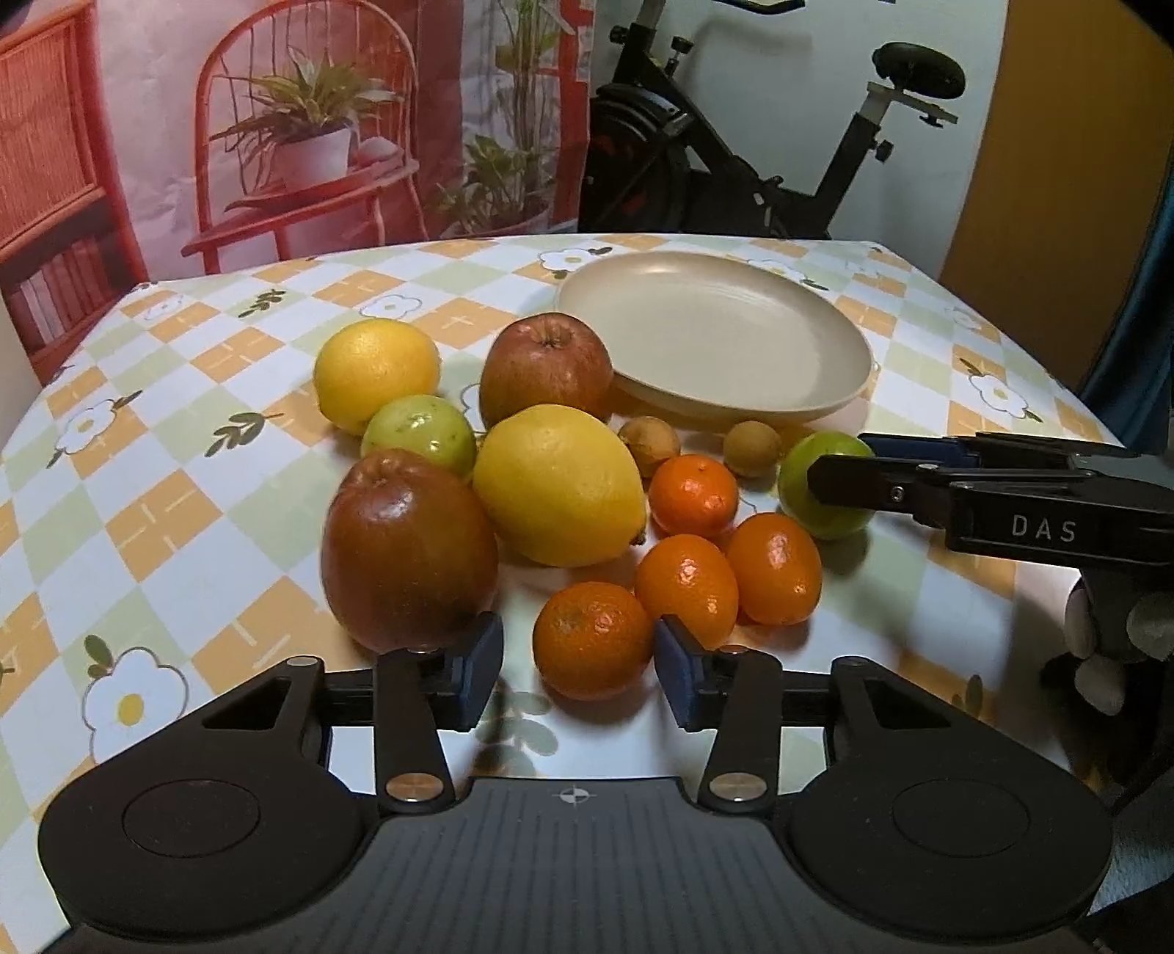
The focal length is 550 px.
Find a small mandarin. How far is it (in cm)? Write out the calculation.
Pixel: (593, 638)
Opposite edges: (593, 581), (593, 701)
Span in pixels = 701 - 581 = 120 px
Actual span ≈ 3.5 cm
Distance = focal length × actual span / span in pixels = 550 × 3.5 / 120 = 16.0 cm
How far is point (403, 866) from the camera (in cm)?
4.6
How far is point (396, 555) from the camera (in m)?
0.15
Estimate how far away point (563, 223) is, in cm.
125.7
